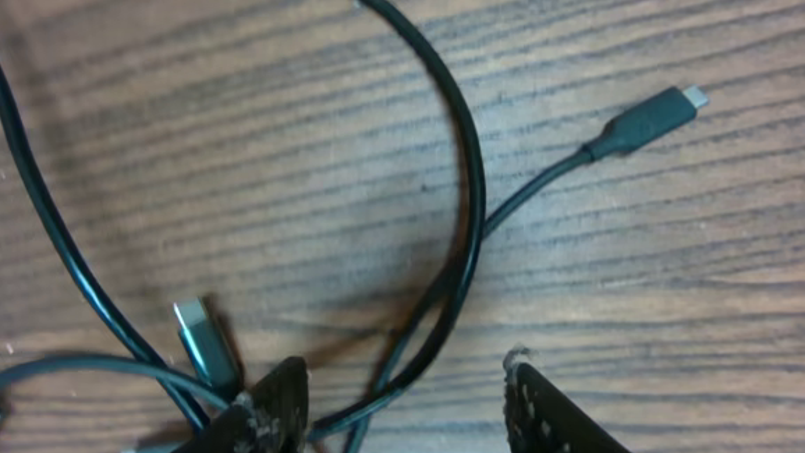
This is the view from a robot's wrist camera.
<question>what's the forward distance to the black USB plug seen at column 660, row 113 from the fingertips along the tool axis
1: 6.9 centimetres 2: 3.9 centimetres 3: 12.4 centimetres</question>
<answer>1: 6.9 centimetres</answer>
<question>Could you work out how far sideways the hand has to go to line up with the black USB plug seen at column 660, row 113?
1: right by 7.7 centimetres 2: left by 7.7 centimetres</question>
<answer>1: right by 7.7 centimetres</answer>
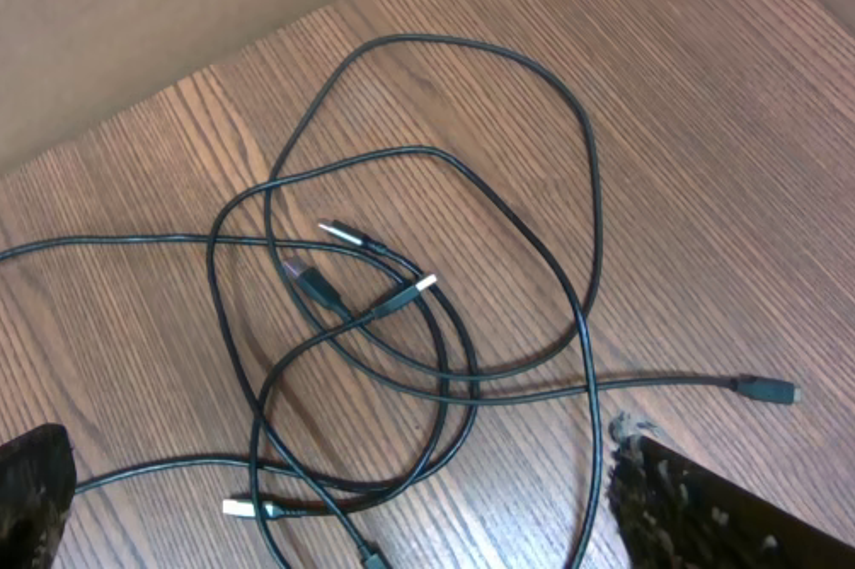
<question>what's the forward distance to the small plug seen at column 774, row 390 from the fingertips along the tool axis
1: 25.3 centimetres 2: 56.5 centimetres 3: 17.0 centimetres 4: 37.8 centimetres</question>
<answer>3: 17.0 centimetres</answer>
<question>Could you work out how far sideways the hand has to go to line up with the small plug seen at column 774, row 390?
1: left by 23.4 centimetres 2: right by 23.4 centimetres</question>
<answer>2: right by 23.4 centimetres</answer>
